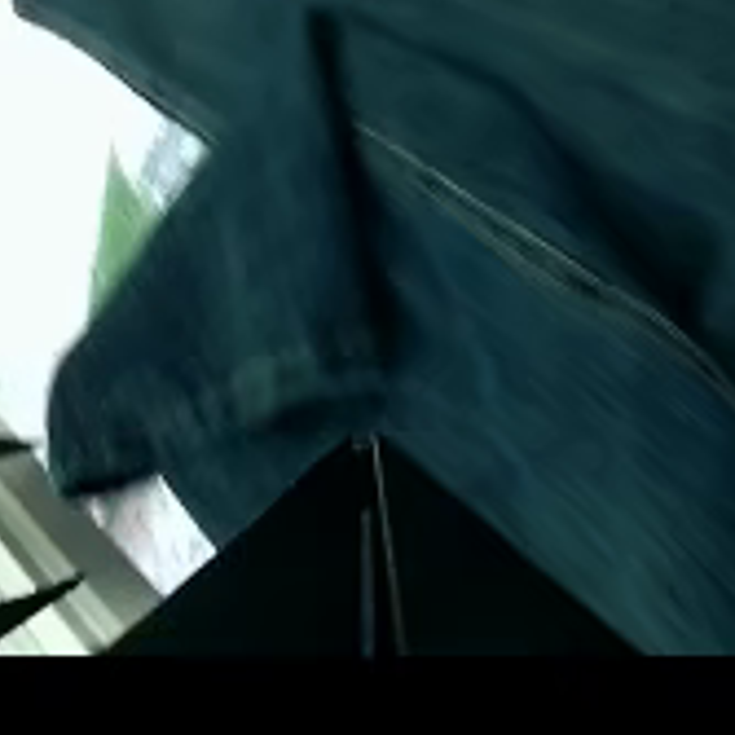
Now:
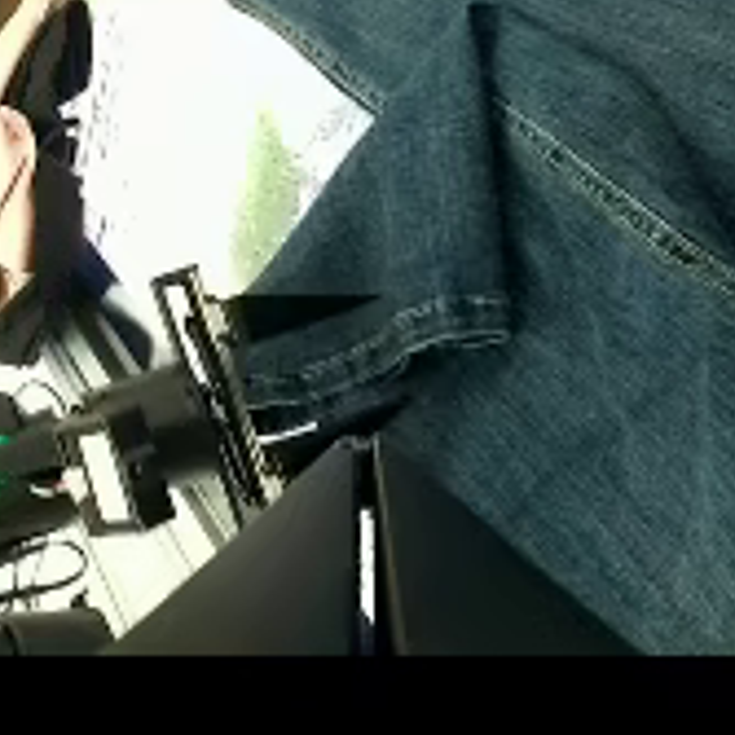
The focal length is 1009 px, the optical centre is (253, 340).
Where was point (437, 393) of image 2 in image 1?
[309, 449]
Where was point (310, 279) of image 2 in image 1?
[145, 330]
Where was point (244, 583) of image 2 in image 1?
on the gripper
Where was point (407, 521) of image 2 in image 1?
on the gripper
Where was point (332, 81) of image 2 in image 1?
[152, 104]
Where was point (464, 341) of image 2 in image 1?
[335, 387]
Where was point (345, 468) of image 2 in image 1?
on the gripper
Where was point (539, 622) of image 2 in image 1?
on the gripper
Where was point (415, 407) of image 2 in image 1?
[285, 465]
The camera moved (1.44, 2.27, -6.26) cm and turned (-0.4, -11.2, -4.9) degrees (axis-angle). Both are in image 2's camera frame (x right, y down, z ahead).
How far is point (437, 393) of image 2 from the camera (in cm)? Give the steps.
In image 1: (309, 449)
Lens distortion: small
With the camera's turn undone = (309, 449) rotated by (0.4, 11.2, 4.9) degrees = (502, 458)
Parallax in x = 502 - 437 = 65 px
Pixels from centre = 502 - 253 = 249 px
Depth = (focal length × move right - pixels from centre × move ahead) / parallax = (1009 × 1.44 - 249 × (-6.26)) / 65 = (1452.96 - (-1558.74)) / 65 = 3011.7 / 65 = 46.3 cm
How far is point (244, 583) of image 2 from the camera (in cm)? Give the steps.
In image 1: it moves with the camera, so can't triangulate
Depth by eye ≈ 11.3 cm
